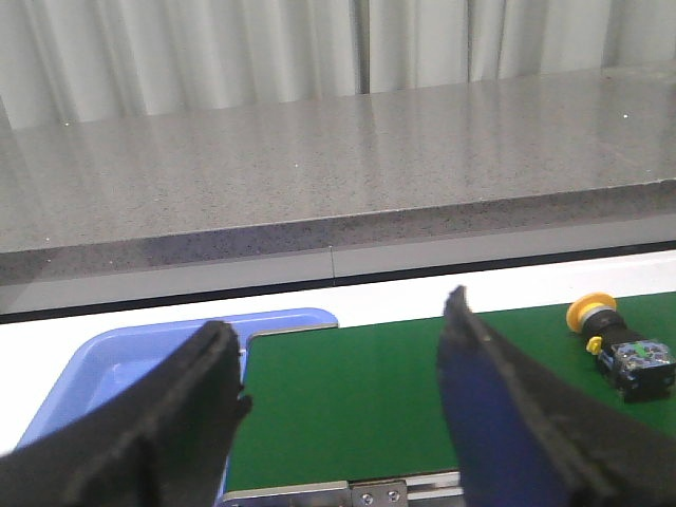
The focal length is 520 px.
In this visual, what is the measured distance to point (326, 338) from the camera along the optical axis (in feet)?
1.431

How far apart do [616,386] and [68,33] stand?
1149 mm

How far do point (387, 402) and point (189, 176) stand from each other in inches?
20.27

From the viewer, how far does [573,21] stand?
1.149m

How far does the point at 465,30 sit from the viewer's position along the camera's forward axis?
3.688 ft

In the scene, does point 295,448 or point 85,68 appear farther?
point 85,68

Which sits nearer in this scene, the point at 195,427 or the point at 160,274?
the point at 195,427

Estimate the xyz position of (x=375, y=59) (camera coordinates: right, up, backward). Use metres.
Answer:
(0.081, 0.377, -1.151)

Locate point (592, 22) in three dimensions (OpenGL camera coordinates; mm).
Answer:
(550, 451, -1136)

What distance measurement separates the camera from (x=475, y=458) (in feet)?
0.312

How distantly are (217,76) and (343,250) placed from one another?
69.7 centimetres

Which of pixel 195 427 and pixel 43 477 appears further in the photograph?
pixel 195 427

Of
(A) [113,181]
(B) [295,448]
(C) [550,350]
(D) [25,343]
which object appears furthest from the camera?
(A) [113,181]

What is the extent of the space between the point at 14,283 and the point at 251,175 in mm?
321

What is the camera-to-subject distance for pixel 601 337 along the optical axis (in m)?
0.373

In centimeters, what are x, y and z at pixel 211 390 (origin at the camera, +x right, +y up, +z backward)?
(-2.3, -3.0, -9.6)

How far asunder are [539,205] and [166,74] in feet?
2.945

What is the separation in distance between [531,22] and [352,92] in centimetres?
41.6

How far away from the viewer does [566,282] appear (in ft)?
1.956

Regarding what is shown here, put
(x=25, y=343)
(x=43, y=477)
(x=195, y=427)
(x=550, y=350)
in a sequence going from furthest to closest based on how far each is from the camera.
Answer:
(x=25, y=343), (x=550, y=350), (x=195, y=427), (x=43, y=477)

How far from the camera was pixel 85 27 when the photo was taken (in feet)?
3.560

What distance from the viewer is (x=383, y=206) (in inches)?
23.91

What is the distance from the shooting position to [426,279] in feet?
2.062
